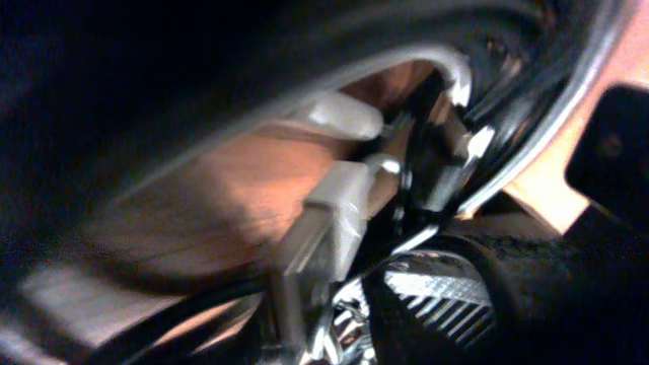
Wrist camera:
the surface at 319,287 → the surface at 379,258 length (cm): 2.6
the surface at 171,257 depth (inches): 2.3
